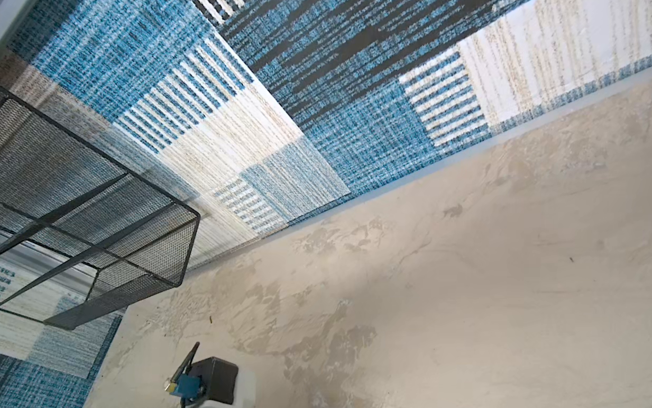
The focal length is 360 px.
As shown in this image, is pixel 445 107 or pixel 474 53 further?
pixel 445 107

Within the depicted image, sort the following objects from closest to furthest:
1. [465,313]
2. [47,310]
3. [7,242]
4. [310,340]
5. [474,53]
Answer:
[465,313], [474,53], [310,340], [7,242], [47,310]

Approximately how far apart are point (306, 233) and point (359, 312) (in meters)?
0.177

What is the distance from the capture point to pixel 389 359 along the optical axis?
33.5 centimetres

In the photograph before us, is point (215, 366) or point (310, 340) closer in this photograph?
point (215, 366)

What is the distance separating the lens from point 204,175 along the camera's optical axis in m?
0.570

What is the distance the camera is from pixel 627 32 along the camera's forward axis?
34.1 cm

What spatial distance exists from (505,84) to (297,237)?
0.339 m

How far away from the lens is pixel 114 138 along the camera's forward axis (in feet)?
1.781

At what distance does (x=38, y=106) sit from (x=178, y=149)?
168 mm

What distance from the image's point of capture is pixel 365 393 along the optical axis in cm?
33.1

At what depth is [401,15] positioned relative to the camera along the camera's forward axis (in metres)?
0.370

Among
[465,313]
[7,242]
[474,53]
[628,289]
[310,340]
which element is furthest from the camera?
[7,242]

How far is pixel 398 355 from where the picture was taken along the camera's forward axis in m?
0.331

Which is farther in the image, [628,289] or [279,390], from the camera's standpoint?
[279,390]

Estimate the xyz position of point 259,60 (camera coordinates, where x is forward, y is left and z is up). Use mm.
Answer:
(430, 71, 148)

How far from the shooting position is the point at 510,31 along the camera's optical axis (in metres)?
0.361

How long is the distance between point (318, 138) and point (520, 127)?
0.252 metres

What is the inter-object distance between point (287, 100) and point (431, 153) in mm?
196

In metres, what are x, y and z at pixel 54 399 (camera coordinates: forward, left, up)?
(0.726, 0.519, -0.357)

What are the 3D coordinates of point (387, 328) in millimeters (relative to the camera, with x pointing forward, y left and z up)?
(357, -65, -122)

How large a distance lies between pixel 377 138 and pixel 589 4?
252mm

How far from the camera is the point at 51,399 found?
2.371 ft
